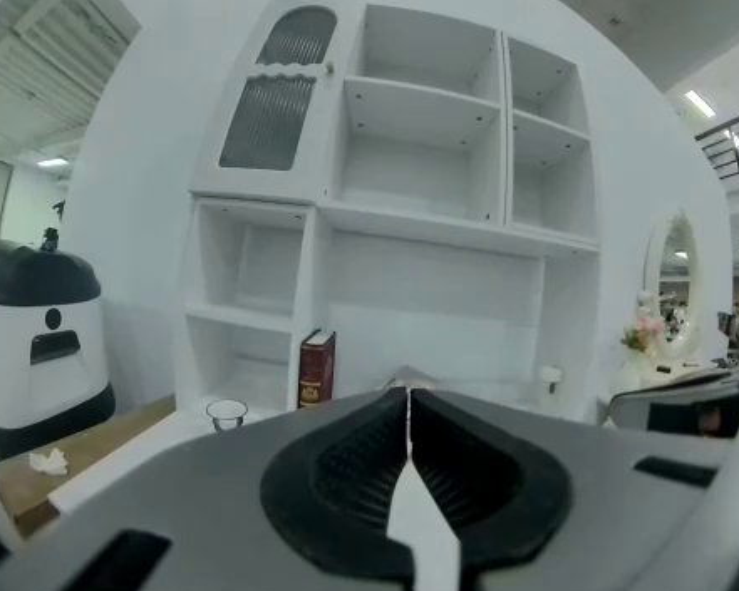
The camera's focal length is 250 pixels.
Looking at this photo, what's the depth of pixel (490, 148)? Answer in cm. Approx. 53.4 cm
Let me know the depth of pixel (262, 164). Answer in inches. Approx. 19.3 in
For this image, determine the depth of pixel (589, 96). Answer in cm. Approx. 46.0 cm
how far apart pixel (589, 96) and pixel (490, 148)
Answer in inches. Approx. 17.4 in
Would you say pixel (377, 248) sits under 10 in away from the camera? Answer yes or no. No
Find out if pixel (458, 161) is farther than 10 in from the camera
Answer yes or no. Yes
